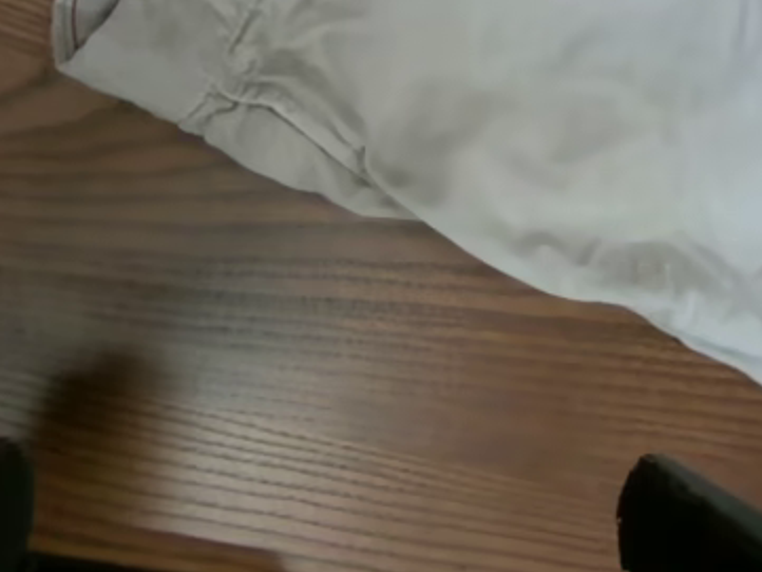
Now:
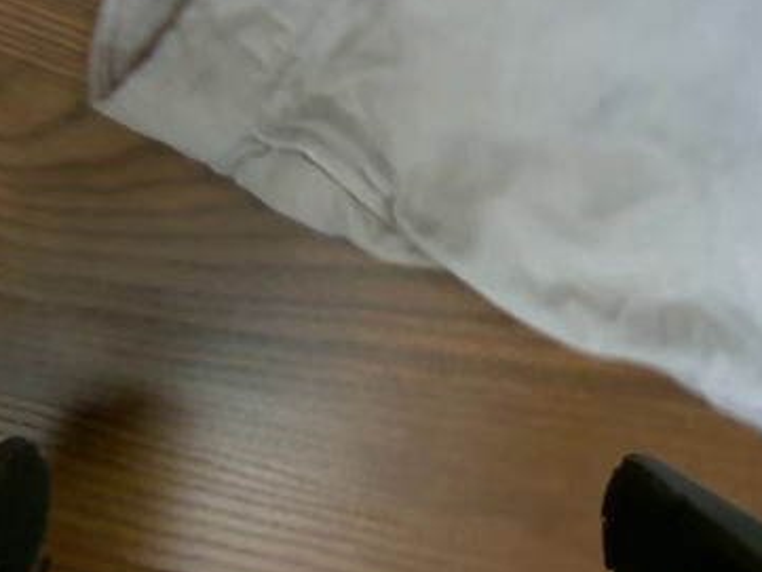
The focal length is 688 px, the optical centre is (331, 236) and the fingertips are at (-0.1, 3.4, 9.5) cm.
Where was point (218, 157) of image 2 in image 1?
[186, 116]
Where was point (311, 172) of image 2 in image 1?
[280, 127]
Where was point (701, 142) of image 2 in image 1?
[669, 84]
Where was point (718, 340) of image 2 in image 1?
[689, 280]
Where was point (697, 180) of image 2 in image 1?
[664, 122]
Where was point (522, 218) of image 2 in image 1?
[493, 167]
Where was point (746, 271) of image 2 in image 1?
[715, 212]
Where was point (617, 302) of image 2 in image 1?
[588, 247]
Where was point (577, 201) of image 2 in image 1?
[547, 148]
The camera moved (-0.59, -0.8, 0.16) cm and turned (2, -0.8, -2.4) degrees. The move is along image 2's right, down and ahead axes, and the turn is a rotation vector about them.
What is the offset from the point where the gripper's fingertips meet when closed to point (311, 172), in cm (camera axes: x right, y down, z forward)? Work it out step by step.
Same point in image 1: (280, 127)
Lens distortion: small
With the camera's turn undone = (280, 127) rotated by (-2, 0.8, 2.4) degrees = (294, 150)
Shift in y = 150 - 172 = -22 px
Pixels from centre = 150 - 236 = -86 px
Depth = (focal length * move down - pixels from centre * move ahead) / shift = (688 * (-0.8) - (-86) * 0.16) / (-22) = (-550.4 - (-13.76)) / (-22) = -536.64 / (-22) = 24.4 cm
Right of the camera = (x - centre x) * depth / focal length = (311 - 331) * 24.4 / 688 = -0.7 cm
Down from the camera = (y - centre y) * depth / focal length = (172 - 236) * 24.4 / 688 = -2.3 cm
From the fingertips = (right, down, depth) - fingertips = (-0.7, -2.3, 24.4) - (-0.1, 3.4, 9.5) = (-0.6, -5.7, 14.9) cm
Between the fingers? no
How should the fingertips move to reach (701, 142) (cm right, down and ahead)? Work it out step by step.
Same point in image 1: (669, 84)
Lens distortion: small
With the camera's turn undone = (669, 84) rotated by (-2, 0.8, 2.4) degrees = (684, 122)
Shift in y = 122 - 142 = -20 px
Pixels from centre = 122 - 236 = -114 px
Depth = (focal length * move down - pixels from centre * move ahead) / shift = (688 * (-0.8) - (-114) * 0.16) / (-20) = (-550.4 - (-18.24)) / (-20) = -532.16 / (-20) = 26.6 cm
Right of the camera = (x - centre x) * depth / focal length = (701 - 331) * 26.6 / 688 = 14.3 cm
Down from the camera = (y - centre y) * depth / focal length = (142 - 236) * 26.6 / 688 = -3.6 cm
From the fingertips = (right, down, depth) - fingertips = (14.3, -3.6, 26.6) - (-0.1, 3.4, 9.5) = (14.4, -7.0, 17.1) cm
Between the fingers? no
